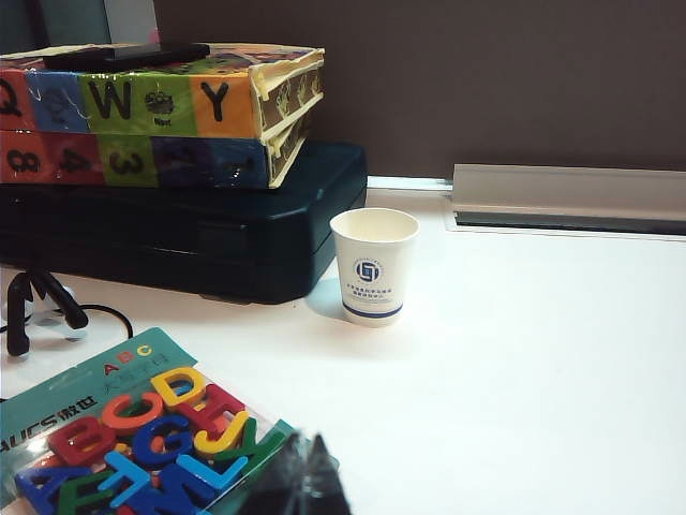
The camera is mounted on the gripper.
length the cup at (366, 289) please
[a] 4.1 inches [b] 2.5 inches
[a] 4.1 inches
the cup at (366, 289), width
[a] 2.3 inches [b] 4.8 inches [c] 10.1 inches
[a] 2.3 inches
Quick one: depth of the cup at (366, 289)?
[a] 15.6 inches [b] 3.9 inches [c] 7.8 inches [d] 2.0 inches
[a] 15.6 inches
